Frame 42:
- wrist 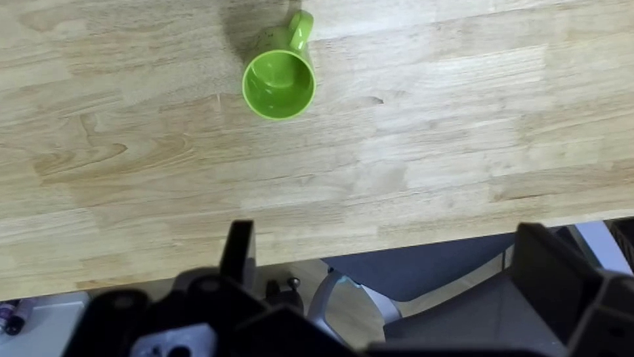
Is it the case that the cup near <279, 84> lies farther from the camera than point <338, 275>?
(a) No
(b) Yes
(a) No

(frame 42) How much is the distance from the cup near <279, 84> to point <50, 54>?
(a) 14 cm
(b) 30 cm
(b) 30 cm

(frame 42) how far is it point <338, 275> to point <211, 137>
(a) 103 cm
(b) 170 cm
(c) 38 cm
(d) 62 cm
(d) 62 cm

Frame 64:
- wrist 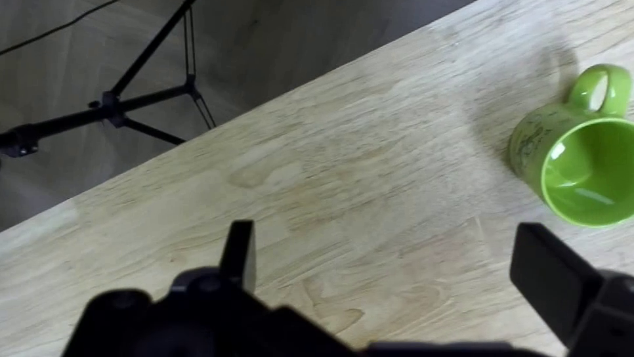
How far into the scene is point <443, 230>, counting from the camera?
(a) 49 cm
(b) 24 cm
(a) 49 cm

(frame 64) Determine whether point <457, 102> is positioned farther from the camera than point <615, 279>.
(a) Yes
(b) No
(a) Yes

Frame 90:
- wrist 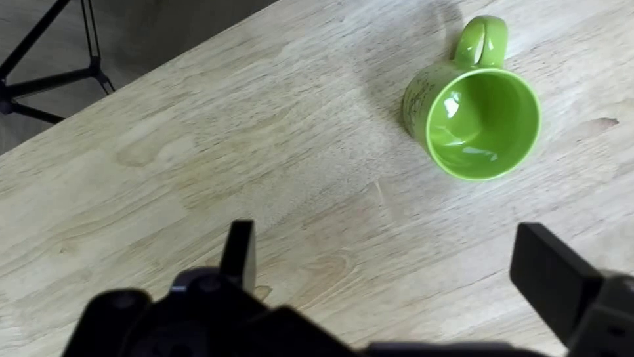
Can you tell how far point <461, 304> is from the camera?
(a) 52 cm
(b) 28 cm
(a) 52 cm

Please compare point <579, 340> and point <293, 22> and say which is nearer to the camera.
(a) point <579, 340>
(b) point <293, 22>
(a) point <579, 340>

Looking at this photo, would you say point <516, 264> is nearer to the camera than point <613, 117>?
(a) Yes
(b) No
(a) Yes

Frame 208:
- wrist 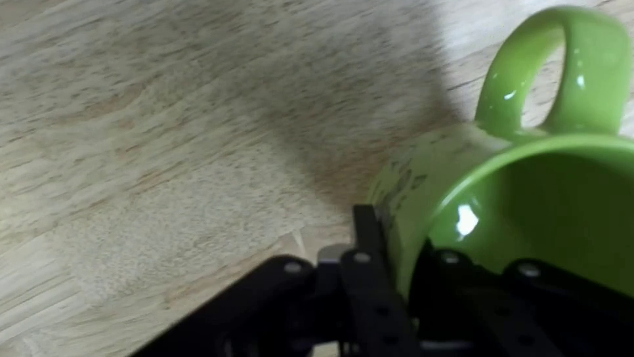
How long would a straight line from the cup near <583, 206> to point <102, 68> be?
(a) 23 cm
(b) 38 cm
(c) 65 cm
(a) 23 cm

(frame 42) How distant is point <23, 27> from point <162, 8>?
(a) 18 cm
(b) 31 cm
(a) 18 cm

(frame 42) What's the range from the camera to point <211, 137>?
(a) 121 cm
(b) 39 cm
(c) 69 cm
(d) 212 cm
(c) 69 cm

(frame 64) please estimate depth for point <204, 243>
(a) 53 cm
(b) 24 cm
(a) 53 cm

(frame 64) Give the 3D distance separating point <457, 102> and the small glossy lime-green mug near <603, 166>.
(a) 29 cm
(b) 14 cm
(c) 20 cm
(b) 14 cm

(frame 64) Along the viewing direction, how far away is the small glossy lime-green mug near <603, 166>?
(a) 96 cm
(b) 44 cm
(b) 44 cm

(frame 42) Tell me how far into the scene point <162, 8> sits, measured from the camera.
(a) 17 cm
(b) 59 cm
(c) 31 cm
(b) 59 cm

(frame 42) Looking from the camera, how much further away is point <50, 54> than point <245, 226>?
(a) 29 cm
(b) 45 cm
(b) 45 cm

